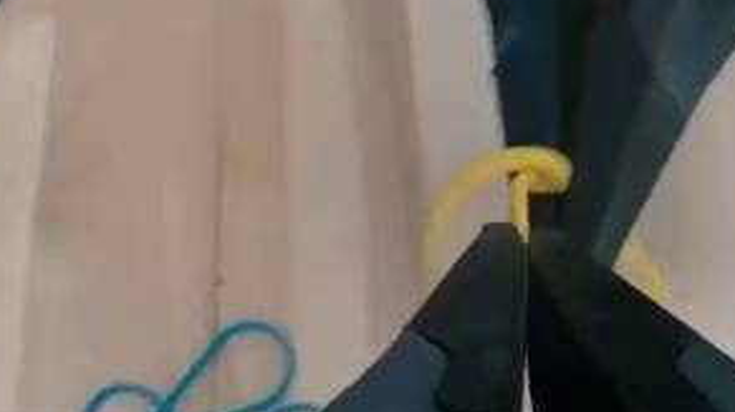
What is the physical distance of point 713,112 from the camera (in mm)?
252

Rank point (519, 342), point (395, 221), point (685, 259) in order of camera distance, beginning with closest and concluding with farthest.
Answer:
point (519, 342) → point (685, 259) → point (395, 221)

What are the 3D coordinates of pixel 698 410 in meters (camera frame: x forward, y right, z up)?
(0.060, 0.025, -0.015)

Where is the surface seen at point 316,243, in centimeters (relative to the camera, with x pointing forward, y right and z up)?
(27.1, -1.5, -1.2)

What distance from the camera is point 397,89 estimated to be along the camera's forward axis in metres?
0.283

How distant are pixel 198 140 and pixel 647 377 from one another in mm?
247

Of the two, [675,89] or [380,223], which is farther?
[380,223]

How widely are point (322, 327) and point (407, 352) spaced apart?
0.633 ft

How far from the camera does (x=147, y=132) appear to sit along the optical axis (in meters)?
0.303

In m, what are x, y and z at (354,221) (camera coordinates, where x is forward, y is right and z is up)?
(0.270, -0.003, -0.004)

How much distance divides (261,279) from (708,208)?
142 mm

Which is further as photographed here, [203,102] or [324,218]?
[203,102]

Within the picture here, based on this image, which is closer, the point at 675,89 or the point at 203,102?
the point at 675,89

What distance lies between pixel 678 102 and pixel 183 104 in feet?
0.692

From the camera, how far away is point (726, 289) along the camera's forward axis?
0.234m

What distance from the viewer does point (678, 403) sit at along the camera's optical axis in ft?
0.201

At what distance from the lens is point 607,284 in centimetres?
8.5

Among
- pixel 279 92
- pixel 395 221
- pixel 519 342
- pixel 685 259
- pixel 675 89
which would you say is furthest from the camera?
pixel 279 92

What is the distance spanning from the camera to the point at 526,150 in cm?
12.9

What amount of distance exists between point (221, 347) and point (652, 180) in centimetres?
17.1

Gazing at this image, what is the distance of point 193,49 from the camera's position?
0.310m

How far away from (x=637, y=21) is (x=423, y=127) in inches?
6.16

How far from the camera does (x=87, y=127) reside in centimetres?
30.9
